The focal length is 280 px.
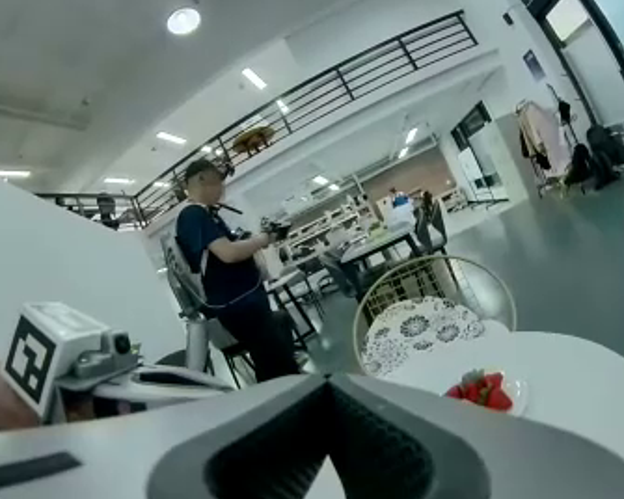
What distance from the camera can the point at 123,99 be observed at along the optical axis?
437.7 cm

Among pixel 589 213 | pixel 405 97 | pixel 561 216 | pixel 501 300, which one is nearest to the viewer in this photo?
pixel 501 300

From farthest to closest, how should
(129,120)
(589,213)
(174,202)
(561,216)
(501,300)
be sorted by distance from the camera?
1. (174,202)
2. (129,120)
3. (561,216)
4. (589,213)
5. (501,300)

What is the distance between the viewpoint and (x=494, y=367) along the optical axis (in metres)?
0.387

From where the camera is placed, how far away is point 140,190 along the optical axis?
5800 mm

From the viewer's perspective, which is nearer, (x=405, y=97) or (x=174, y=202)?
(x=405, y=97)

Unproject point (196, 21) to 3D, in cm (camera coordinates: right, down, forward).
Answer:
(-185.8, -352.4, 350.9)

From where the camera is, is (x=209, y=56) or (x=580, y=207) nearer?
(x=580, y=207)

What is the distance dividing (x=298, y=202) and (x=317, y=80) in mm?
2240

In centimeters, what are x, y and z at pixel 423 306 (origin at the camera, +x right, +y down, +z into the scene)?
(40.9, 21.2, 97.8)

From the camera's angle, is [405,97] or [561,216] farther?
[405,97]

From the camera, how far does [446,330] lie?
872 millimetres

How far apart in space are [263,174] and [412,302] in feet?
14.349

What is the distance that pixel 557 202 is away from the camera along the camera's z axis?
9.887 ft

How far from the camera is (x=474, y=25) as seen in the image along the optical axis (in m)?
3.618

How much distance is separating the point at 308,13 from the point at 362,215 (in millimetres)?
3761

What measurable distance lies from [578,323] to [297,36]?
18.572 feet

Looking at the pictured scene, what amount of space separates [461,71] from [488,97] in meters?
1.143

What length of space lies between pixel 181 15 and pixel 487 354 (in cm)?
526.0

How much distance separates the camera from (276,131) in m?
4.888

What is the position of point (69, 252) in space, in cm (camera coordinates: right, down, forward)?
(-257.2, 4.5, 251.1)

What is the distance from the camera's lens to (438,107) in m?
4.495

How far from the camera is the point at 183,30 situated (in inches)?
140.08
